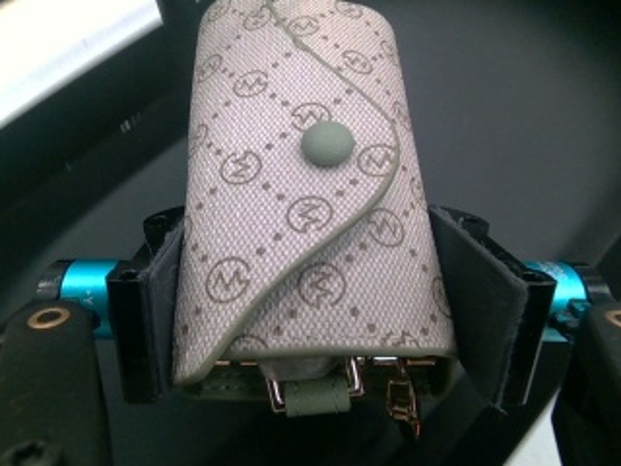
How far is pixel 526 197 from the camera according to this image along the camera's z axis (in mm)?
149

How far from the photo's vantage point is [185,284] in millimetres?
79

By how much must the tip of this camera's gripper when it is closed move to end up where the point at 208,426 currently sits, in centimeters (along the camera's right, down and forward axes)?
(-2.8, 4.7, 0.2)

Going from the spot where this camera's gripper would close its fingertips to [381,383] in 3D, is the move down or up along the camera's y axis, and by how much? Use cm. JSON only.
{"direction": "down", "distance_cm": 2.2}

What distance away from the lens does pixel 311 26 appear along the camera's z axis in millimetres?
101

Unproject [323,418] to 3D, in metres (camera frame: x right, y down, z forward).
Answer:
(0.003, 0.052, 0.118)

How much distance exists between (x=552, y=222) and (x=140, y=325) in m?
0.133

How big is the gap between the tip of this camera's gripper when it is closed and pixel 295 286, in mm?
39

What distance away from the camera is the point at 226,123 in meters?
0.087

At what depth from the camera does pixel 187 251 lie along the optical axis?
81mm

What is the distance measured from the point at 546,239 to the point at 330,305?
0.327ft

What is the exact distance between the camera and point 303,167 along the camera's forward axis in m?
0.082

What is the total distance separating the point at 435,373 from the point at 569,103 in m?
0.130

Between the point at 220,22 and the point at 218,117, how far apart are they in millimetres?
30

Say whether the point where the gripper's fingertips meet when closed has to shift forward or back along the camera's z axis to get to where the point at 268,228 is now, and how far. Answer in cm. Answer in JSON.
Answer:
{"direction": "back", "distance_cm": 3.7}

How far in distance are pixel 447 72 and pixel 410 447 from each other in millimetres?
135

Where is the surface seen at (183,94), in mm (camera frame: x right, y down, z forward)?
(-48, -53, 156)

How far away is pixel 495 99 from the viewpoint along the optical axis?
0.541ft

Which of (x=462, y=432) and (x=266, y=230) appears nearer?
(x=266, y=230)

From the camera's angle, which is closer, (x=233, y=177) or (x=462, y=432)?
(x=233, y=177)

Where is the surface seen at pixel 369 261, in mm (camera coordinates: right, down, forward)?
(11, 5, 79)

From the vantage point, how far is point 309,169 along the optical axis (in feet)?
0.267

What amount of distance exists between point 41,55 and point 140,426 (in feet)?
0.580

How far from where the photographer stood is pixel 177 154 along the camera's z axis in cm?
15.0

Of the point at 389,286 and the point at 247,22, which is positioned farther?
the point at 247,22
